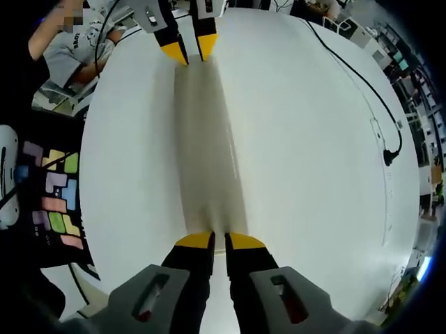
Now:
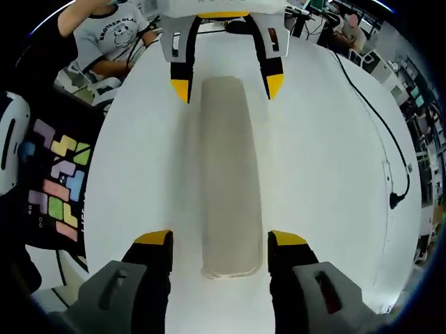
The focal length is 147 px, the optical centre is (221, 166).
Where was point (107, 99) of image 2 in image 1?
[84, 106]
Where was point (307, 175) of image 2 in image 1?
[290, 136]
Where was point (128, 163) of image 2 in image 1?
[113, 157]
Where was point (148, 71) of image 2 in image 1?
[119, 68]
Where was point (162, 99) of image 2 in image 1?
[136, 90]
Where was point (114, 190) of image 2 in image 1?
[105, 187]
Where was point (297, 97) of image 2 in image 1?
[270, 64]
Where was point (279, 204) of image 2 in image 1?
[266, 168]
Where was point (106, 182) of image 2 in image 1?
[96, 182]
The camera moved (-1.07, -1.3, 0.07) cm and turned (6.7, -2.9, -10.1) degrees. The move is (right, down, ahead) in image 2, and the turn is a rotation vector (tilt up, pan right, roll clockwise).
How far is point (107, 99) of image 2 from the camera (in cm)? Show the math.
In image 1: (84, 106)
Lens distortion: too large to triangulate
Depth by eye ~ 30.2 cm
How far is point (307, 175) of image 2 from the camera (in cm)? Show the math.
In image 1: (290, 136)
Lens distortion: too large to triangulate
Depth by eye ~ 16.3 cm
